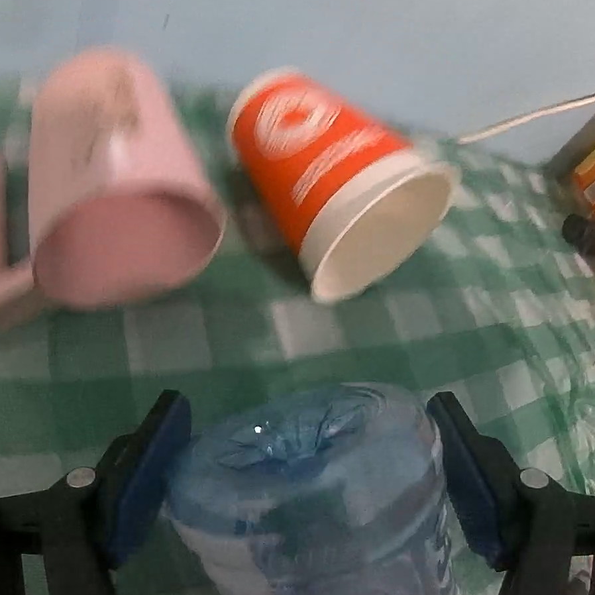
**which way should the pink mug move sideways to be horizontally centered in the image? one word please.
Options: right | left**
right

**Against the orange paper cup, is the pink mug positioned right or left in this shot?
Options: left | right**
left

